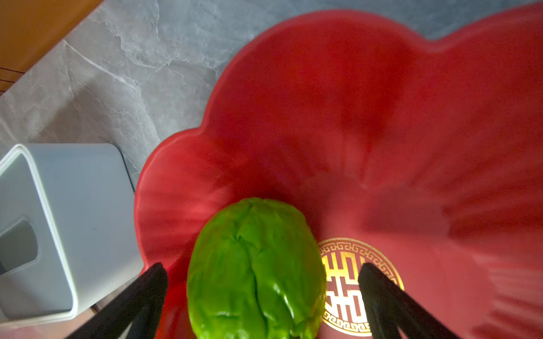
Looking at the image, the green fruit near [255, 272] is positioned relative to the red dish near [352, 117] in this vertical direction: down.
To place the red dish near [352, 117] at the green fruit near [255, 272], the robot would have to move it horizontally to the left in the image.
